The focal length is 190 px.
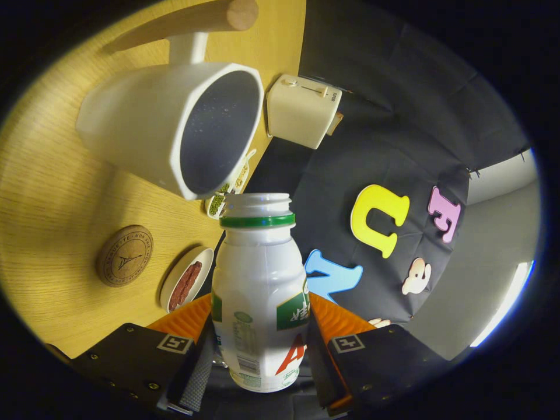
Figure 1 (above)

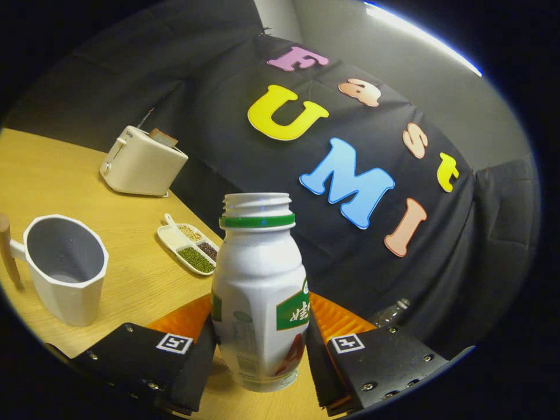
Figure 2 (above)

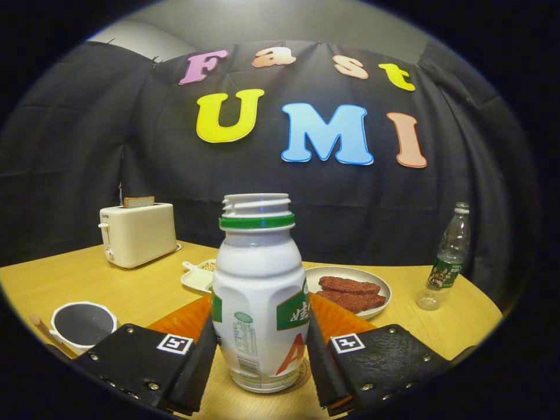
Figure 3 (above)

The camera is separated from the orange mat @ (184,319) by 0.085 m.
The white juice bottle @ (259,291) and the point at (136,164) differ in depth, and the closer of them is the white juice bottle @ (259,291).
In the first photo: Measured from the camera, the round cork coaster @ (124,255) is 0.155 m away.
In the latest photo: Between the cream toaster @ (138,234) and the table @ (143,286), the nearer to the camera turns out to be the table.
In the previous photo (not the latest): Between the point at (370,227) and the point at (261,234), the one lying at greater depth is the point at (370,227).
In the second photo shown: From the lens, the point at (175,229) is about 0.367 m away.
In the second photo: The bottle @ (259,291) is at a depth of 0.080 m.
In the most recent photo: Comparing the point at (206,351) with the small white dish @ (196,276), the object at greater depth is the small white dish @ (196,276).
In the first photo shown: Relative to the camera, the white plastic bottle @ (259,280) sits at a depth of 0.083 m.
